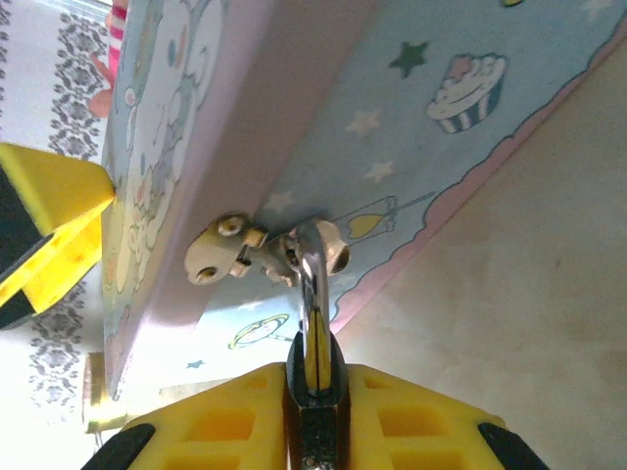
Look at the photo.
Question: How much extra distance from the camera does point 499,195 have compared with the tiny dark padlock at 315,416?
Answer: 3.1 centimetres

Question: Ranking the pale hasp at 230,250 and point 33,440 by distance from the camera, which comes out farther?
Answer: point 33,440

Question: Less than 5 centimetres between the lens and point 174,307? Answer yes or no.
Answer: no

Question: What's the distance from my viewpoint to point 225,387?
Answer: 7.8 centimetres

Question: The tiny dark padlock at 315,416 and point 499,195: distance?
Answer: 7.2 centimetres

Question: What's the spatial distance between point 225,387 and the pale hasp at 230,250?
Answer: 2.9 centimetres

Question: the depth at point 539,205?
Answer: 9.2 centimetres

